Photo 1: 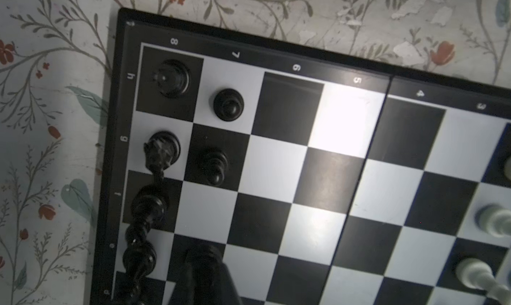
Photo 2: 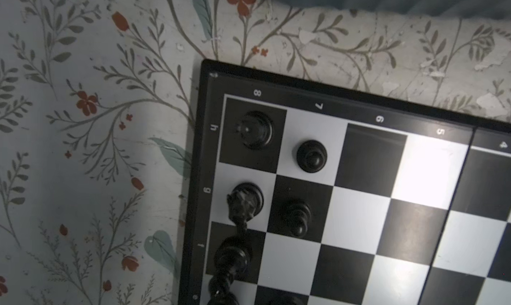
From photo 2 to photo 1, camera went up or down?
Down.
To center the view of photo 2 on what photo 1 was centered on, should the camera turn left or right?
Right.
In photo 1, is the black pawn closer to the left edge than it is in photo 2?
Yes.
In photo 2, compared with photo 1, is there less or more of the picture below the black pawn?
Less.
